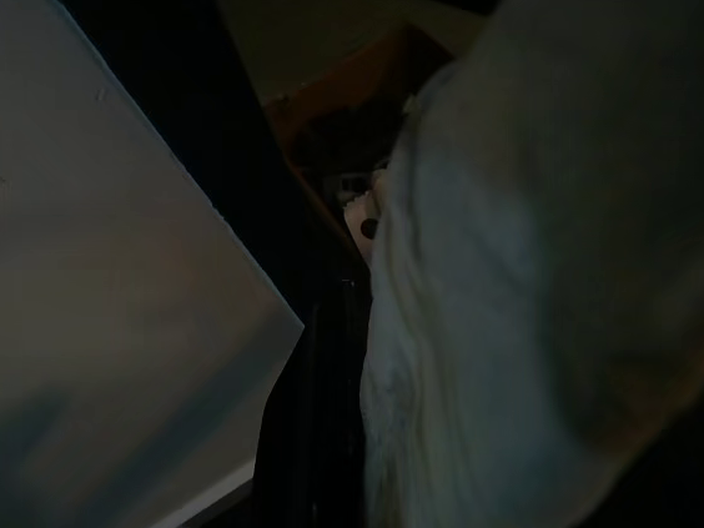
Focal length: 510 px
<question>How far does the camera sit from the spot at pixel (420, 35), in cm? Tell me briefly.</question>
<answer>The estimated depth of the spot at pixel (420, 35) from the camera is 81.7 centimetres.</answer>
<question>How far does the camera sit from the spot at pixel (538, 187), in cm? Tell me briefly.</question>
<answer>The estimated depth of the spot at pixel (538, 187) from the camera is 8.2 centimetres.</answer>
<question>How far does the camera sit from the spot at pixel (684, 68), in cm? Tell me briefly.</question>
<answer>The estimated depth of the spot at pixel (684, 68) from the camera is 8.0 centimetres.</answer>
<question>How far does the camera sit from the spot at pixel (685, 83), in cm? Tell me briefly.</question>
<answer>The estimated depth of the spot at pixel (685, 83) from the camera is 8.0 centimetres.</answer>
